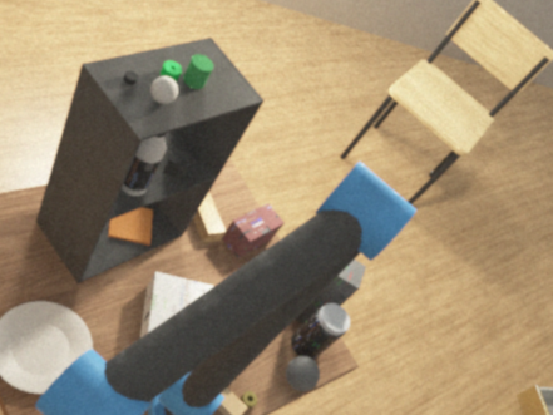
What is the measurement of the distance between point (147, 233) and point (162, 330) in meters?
0.76

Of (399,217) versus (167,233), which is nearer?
(399,217)

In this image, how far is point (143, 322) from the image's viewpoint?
130.4 cm

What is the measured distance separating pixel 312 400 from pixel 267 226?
3.310ft

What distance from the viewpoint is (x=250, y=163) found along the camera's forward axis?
285.7 centimetres

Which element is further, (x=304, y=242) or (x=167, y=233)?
(x=167, y=233)

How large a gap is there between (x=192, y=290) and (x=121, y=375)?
672 mm

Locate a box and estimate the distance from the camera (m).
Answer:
(252, 230), 1.495 m

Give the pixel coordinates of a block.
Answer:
(208,221)

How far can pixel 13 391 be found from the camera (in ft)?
3.69

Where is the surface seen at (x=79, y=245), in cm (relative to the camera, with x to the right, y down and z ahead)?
(-37.8, 7.2, 124.2)

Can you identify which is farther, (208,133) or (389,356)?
(389,356)

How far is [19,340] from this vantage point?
1180mm

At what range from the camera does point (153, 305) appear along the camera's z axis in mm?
1280

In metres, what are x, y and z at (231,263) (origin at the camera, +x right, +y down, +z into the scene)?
(-0.105, 0.131, 1.507)

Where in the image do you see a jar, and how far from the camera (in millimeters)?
(320, 331), 1354 millimeters

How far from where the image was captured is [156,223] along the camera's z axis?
1.47 m

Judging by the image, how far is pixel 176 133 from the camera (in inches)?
53.12

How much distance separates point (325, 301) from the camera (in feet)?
4.65

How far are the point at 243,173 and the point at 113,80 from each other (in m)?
1.77

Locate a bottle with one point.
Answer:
[144,166]
